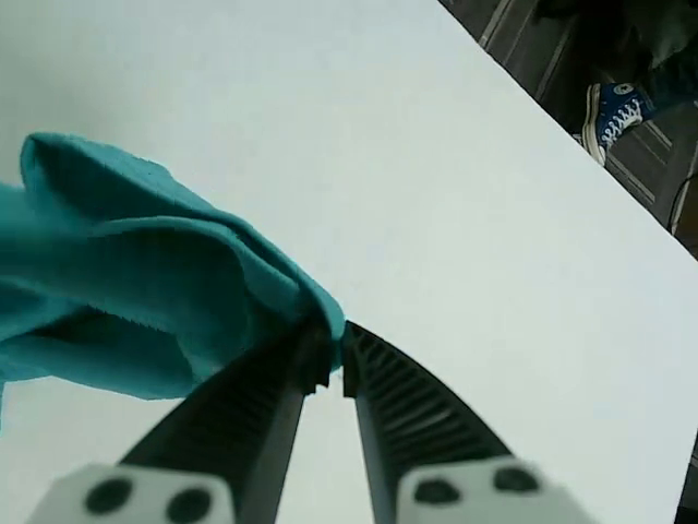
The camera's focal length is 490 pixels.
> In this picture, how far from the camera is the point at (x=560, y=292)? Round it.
16 inches
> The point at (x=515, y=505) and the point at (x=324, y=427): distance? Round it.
10 inches
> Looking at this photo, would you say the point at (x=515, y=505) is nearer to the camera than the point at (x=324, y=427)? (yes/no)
yes
